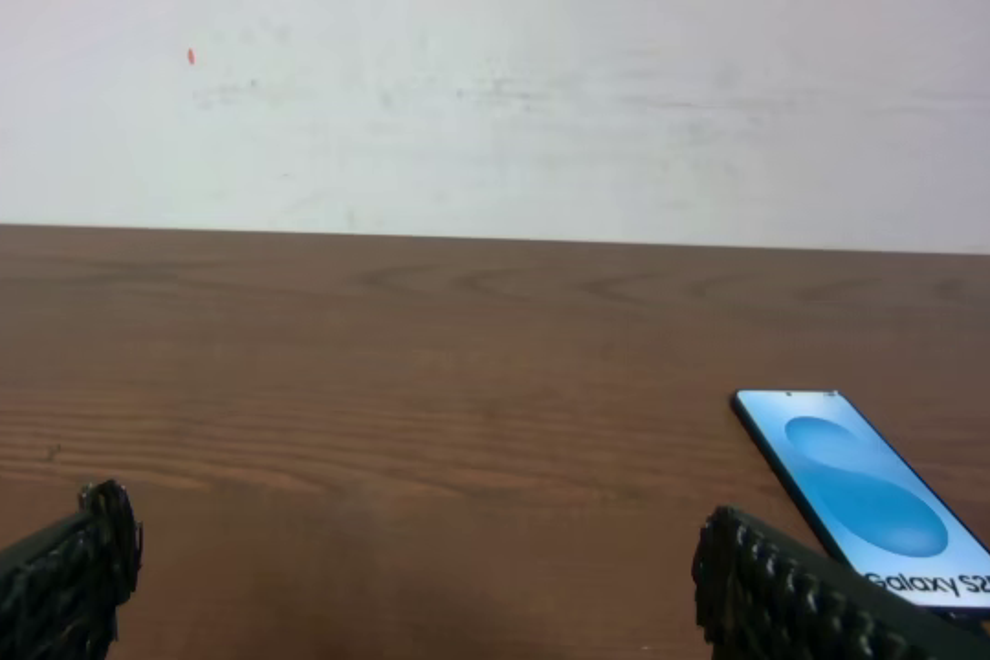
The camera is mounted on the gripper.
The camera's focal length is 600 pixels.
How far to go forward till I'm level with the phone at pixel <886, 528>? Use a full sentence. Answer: In the gripper's forward direction, the gap from the tips to the phone at pixel <886, 528> measures 15.3 centimeters.
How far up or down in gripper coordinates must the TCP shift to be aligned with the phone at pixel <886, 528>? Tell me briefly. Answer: It's 14.9 centimeters down in the gripper's frame.
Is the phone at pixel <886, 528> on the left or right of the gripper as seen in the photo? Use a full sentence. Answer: Aligning the TCP with the phone at pixel <886, 528> requires a shift to the right.
